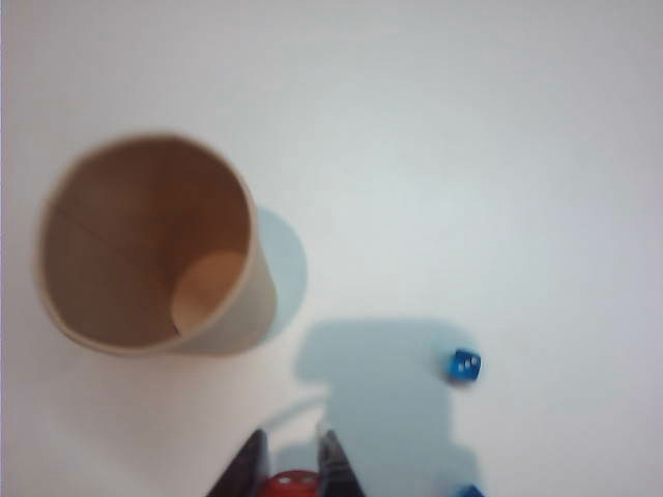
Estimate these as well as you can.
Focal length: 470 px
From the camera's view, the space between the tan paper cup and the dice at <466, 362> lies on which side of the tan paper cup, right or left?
right

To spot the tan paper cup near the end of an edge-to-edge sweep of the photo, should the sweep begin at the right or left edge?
right

